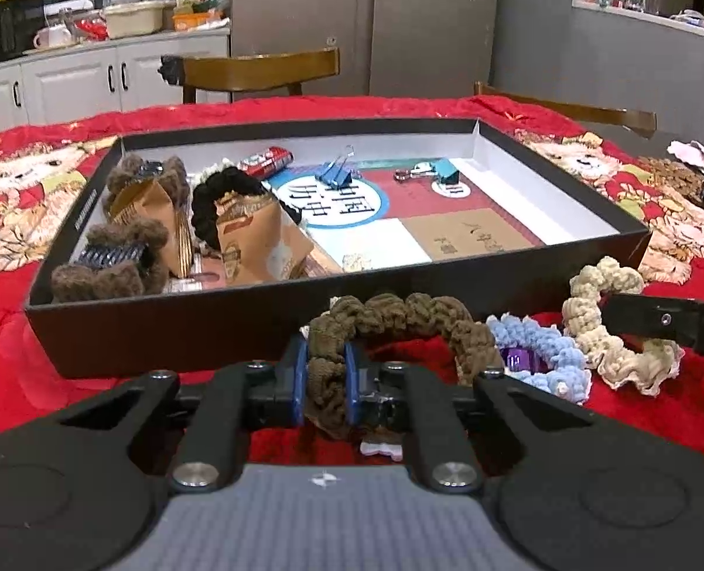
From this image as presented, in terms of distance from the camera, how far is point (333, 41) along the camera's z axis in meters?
1.241

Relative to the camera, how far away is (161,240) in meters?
0.198

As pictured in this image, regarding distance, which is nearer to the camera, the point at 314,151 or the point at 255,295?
the point at 255,295

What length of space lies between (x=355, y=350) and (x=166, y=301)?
2.81 inches

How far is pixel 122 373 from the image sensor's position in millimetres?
165

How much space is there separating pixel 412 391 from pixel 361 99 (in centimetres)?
54.7

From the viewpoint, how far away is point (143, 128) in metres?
0.440

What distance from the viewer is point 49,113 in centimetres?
138.7

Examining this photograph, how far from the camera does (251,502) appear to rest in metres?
0.056

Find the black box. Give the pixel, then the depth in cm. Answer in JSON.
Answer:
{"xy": [187, 325], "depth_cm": 15.9}

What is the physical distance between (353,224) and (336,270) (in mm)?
52

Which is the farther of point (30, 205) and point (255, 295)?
point (30, 205)

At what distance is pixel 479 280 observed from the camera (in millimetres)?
188

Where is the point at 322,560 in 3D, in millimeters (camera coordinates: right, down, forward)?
(-3, 34, 46)

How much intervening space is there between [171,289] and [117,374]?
56 mm

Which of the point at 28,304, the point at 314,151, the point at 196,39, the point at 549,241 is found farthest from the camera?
the point at 196,39

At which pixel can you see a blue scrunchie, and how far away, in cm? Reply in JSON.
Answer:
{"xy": [544, 348], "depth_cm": 18.4}

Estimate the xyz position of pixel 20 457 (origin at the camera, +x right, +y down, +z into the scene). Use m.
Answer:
(-0.054, 0.031, 0.053)

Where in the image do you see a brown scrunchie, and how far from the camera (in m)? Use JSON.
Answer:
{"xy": [403, 325], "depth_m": 0.159}

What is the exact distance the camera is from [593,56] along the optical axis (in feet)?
3.346
